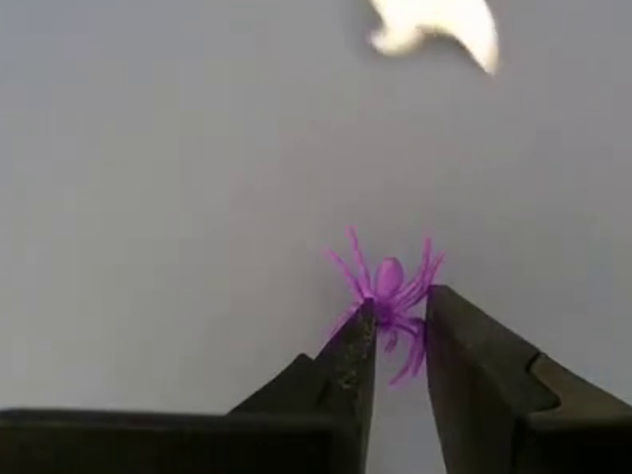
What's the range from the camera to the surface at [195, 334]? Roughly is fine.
13 cm

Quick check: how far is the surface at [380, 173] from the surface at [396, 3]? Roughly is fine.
4 cm

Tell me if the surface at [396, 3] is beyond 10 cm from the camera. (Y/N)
Y

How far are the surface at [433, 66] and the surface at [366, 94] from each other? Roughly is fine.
2 cm

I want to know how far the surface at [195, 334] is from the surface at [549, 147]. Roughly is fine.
10 cm

